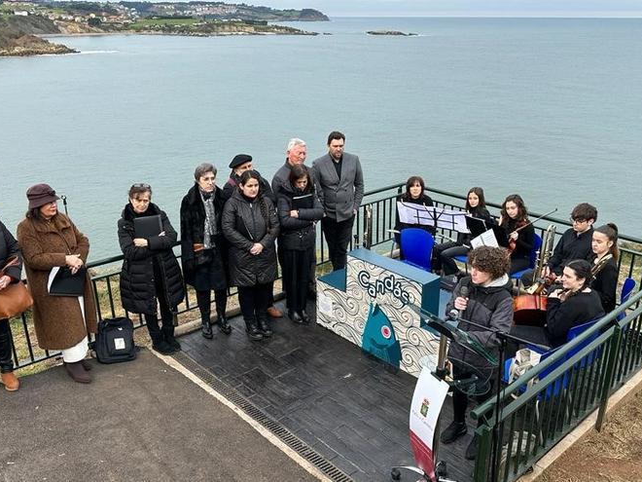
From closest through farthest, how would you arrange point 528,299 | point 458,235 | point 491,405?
point 491,405 < point 528,299 < point 458,235

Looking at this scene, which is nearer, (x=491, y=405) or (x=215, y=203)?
(x=491, y=405)

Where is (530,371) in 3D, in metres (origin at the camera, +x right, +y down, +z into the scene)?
(1.27, 0.79, 3.68)

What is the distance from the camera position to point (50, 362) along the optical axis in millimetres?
5798

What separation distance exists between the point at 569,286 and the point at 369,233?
128 inches

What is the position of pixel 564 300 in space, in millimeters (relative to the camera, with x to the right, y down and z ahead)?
(1841, 448, 4576)

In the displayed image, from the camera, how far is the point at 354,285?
19.0 ft

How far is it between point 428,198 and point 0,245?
475cm

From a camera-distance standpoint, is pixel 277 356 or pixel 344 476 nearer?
pixel 344 476

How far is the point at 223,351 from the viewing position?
235 inches

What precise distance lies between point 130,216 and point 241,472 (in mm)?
2366

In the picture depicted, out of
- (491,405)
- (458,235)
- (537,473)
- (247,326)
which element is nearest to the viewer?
(491,405)

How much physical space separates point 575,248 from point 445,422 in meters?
2.16

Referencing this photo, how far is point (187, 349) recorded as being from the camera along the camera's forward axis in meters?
6.00

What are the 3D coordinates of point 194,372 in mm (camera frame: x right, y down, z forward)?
(-1150, 1192, 5592)

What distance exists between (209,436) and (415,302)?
1.96 meters

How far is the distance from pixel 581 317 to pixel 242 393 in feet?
9.23

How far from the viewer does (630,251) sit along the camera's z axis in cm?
601

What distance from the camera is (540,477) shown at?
4.26 meters

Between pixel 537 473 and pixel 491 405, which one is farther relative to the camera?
pixel 537 473

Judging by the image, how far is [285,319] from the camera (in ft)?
21.4

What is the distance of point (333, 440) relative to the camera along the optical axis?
4.64 m

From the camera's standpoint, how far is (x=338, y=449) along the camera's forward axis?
455 cm
